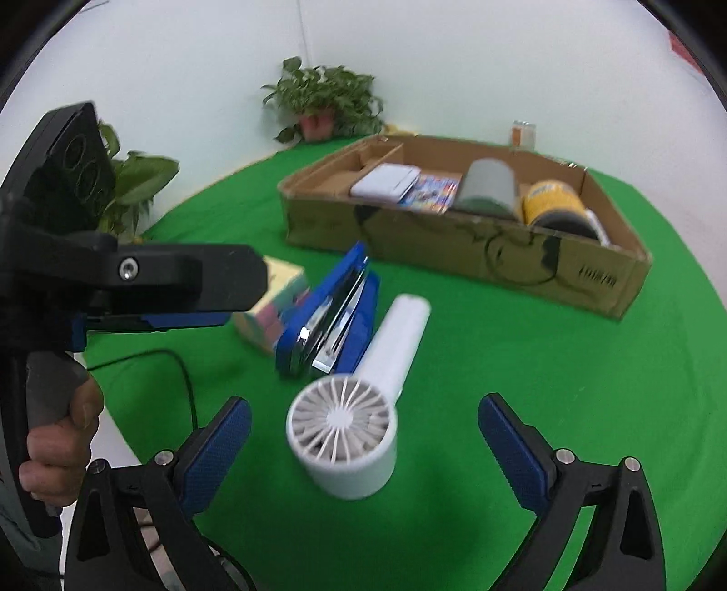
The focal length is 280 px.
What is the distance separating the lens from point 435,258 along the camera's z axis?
0.937 feet

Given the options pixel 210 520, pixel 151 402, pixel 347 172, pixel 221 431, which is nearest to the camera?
pixel 221 431

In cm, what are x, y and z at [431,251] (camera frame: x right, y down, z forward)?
(7.2, -6.8, 28.0)

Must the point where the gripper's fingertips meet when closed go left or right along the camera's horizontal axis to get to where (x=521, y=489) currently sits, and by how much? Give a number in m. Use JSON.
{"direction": "right", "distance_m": 0.050}

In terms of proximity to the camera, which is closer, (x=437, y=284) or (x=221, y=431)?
(x=221, y=431)

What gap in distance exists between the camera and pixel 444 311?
10.18 inches

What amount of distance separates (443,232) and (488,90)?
90.6cm

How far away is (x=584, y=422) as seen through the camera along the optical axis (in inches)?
6.27

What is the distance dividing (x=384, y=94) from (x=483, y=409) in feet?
3.906

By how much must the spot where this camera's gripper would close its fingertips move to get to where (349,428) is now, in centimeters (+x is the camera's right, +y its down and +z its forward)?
(-0.7, 1.9, 0.4)

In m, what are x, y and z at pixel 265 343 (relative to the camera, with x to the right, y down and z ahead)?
(-0.084, 0.023, 0.235)

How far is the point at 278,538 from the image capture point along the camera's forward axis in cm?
13.8

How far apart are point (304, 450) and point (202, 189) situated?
94.5 centimetres

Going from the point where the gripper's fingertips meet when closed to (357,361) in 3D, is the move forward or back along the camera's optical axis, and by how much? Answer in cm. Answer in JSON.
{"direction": "forward", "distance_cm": 7.8}

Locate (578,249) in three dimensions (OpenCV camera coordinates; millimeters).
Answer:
(197, -62, 196)

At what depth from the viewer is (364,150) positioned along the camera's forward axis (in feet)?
1.558

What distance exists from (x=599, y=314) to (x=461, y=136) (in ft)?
3.070

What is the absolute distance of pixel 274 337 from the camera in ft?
0.761

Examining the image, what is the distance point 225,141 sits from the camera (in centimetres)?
76.2

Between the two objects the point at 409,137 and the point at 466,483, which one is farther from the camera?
the point at 409,137

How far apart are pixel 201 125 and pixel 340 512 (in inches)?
41.11

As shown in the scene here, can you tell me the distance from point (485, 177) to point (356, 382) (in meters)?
0.268

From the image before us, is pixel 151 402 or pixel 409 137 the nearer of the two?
pixel 151 402

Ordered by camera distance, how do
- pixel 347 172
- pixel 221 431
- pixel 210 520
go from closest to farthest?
pixel 221 431 → pixel 210 520 → pixel 347 172

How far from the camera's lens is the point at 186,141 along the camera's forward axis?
0.640 metres

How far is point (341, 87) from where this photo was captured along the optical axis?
767mm

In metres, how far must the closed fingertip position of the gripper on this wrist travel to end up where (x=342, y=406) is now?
0.020
